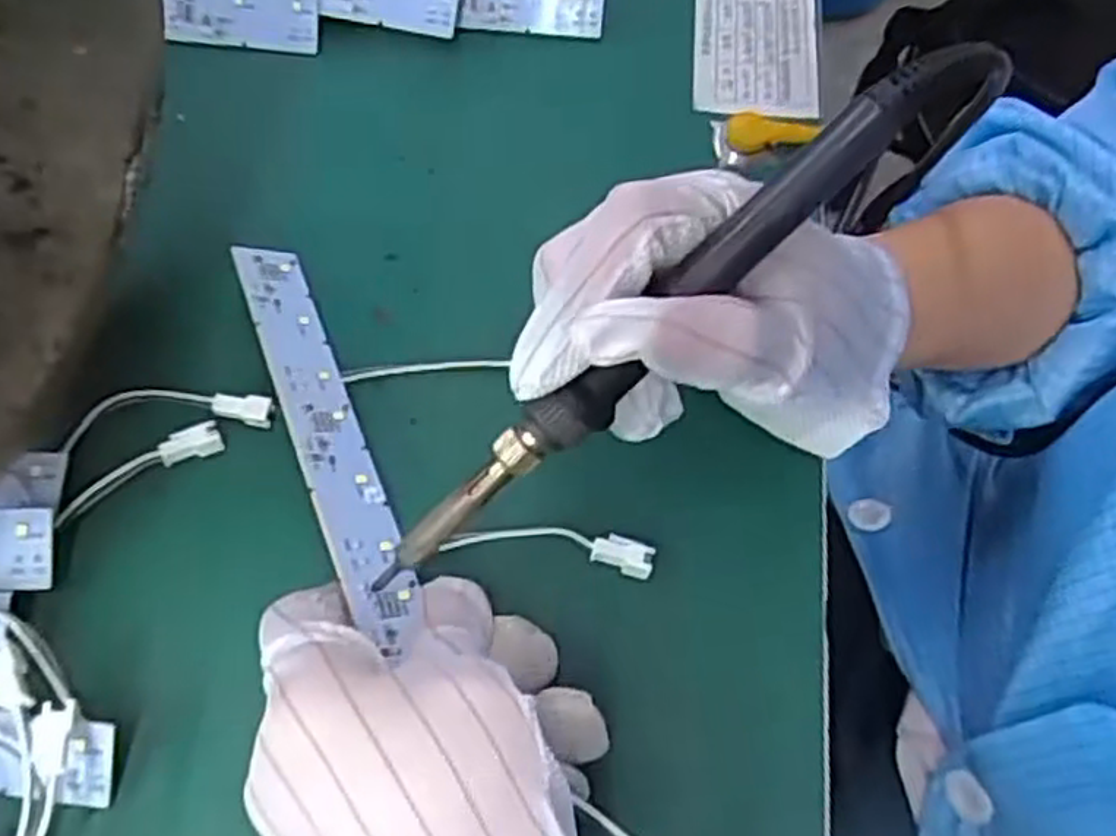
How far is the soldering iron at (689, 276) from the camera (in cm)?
24.8
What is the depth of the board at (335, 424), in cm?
31.1
